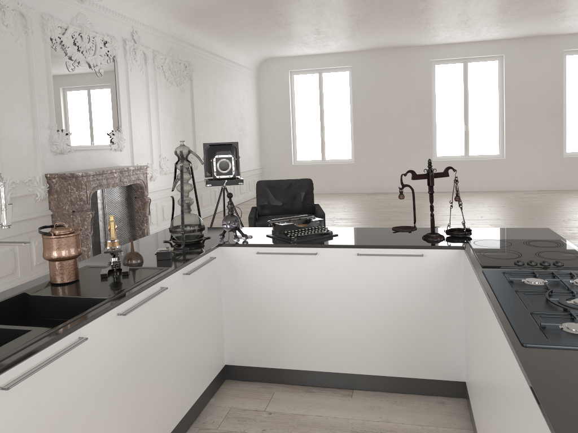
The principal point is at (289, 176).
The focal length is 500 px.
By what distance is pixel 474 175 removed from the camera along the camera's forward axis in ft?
42.5

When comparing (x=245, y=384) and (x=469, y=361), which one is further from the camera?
(x=245, y=384)

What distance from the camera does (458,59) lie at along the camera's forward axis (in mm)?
12960

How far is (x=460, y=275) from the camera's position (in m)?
2.80

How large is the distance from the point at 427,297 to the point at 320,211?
355 cm

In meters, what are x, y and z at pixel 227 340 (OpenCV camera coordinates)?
(-0.39, 1.04, 3.17)

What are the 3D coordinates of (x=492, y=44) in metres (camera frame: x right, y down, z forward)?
(5.13, -3.33, 12.59)

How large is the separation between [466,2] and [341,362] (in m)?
7.71

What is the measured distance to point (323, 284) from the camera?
2.99 meters

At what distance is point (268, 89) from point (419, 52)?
420 cm

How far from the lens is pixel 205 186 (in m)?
10.2

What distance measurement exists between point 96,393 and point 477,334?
1.63m

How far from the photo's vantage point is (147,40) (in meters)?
8.10

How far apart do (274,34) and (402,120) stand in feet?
14.6

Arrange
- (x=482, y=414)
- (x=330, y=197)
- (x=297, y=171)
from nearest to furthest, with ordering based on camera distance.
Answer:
1. (x=482, y=414)
2. (x=330, y=197)
3. (x=297, y=171)

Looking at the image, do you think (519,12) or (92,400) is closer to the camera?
(92,400)

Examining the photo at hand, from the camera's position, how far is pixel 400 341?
291 centimetres

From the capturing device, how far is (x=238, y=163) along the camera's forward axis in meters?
7.23

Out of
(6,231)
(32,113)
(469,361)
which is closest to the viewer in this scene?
(469,361)

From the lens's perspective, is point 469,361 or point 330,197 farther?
point 330,197

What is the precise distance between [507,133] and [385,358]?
36.6ft

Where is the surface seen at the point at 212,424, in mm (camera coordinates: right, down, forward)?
(-413, 1340, 2696)

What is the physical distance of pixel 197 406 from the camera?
2778 millimetres
